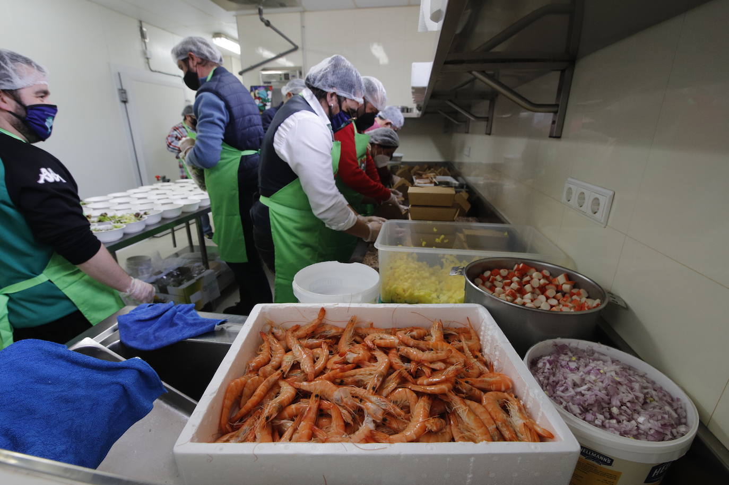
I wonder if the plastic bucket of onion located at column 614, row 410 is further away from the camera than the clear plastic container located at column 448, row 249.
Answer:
no
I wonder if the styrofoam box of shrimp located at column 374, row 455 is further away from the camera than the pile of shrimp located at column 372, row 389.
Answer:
no
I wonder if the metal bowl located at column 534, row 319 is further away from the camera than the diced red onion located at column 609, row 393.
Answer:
yes
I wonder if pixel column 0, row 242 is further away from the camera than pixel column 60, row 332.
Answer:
no
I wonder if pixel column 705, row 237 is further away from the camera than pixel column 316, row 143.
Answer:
no
